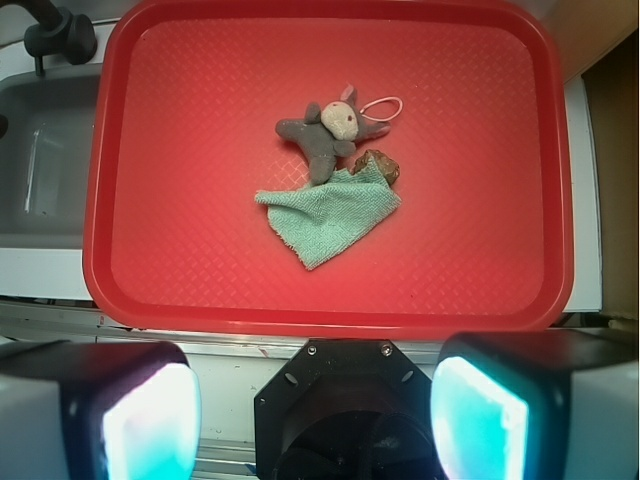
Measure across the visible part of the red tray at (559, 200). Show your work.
Actual span ≈ 41.2 cm
Edges: (91, 166), (569, 172)
Apparent span = √((569 - 91)² + (172 - 166)²) = 478 px
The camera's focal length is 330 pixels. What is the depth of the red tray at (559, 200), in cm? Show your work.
Depth = focal length · actual span / apparent span = 330 · 41.2 / 478 = 28.4 cm
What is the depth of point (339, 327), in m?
0.264
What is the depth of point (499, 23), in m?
0.283
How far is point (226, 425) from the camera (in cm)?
27.3
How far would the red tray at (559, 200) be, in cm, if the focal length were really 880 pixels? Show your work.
Depth = focal length · actual span / apparent span = 880 · 41.2 / 478 = 75.8 cm
